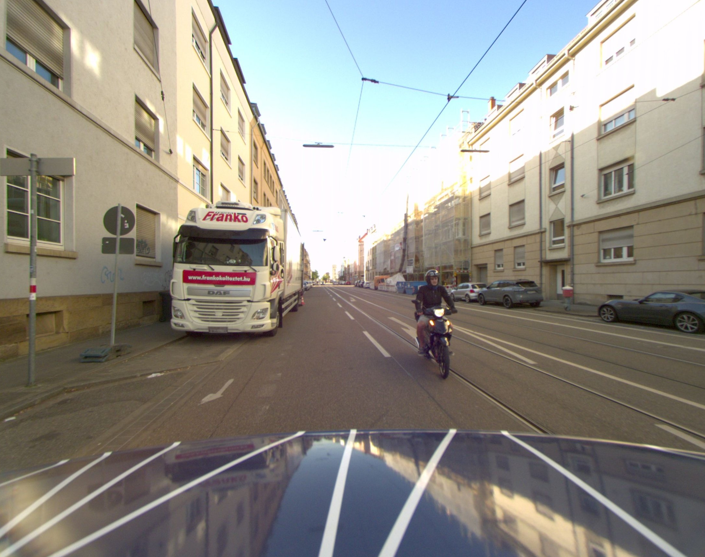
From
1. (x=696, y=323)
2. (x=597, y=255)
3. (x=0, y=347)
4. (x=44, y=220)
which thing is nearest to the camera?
(x=0, y=347)

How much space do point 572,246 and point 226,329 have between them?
1861 cm

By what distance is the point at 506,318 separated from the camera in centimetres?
1249

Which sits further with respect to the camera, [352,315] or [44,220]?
[352,315]

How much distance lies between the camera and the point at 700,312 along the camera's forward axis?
8.24m

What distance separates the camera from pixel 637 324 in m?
10.6

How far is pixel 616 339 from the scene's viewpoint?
8.10 m

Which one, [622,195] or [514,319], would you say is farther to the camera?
[622,195]

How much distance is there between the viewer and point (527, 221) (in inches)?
804

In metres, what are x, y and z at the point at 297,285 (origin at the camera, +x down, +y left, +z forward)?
(0.35, 2.69, 14.16)

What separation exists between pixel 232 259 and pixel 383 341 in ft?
14.4

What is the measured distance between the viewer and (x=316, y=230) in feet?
142

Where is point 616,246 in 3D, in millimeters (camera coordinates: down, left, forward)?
(-1544, -12961, 14440)

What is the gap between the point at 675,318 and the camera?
875cm

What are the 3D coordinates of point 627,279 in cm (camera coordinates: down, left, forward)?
(7, -1287, 1375)

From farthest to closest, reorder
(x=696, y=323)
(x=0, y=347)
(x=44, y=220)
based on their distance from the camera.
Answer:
(x=696, y=323), (x=44, y=220), (x=0, y=347)

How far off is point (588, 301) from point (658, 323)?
23.5 ft

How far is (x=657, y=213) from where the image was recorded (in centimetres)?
1255

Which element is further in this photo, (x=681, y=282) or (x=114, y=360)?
(x=681, y=282)

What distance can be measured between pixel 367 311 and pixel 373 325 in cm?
475

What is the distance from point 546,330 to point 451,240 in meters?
19.5

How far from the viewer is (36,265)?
595 cm

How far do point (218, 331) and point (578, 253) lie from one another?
60.7 feet
